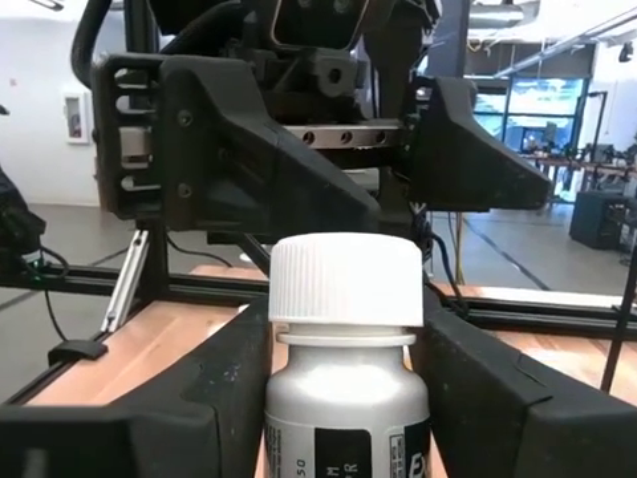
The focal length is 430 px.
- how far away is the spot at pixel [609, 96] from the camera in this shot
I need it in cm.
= 457.3
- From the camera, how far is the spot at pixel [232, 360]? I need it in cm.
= 7.1
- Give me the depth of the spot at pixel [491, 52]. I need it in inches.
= 184.0
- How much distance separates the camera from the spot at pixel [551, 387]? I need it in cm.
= 6.4
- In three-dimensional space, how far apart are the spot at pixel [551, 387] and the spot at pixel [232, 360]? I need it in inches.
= 1.9
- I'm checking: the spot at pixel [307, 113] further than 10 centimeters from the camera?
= yes
